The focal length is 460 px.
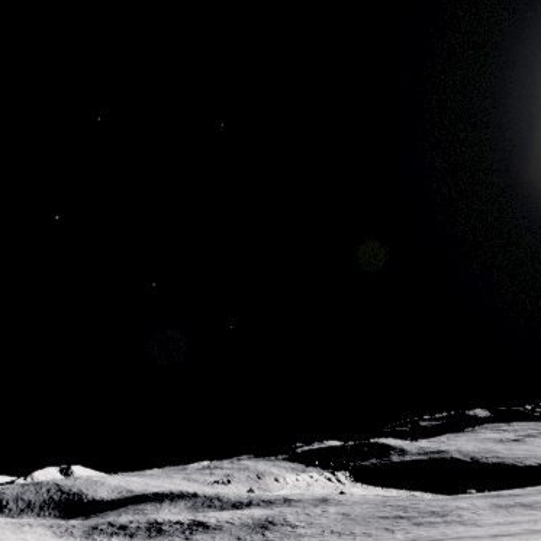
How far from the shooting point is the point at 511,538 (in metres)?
22.3

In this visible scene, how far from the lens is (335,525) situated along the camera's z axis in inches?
1899

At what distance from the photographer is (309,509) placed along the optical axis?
6157 cm

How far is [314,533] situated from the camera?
44807mm

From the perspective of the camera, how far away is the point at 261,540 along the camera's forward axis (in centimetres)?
4354

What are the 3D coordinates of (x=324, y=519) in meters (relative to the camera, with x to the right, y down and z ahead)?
(6.41, 29.88, 52.41)

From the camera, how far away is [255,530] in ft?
165

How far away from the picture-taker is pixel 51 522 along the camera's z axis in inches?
2474

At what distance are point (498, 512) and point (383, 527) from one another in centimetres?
1278

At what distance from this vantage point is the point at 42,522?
62.7m

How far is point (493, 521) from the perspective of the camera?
3990cm

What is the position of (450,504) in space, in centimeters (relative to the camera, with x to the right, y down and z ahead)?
(2302, 3041, 5654)

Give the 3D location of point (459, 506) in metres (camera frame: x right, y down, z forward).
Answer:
(22.57, 28.79, 52.84)
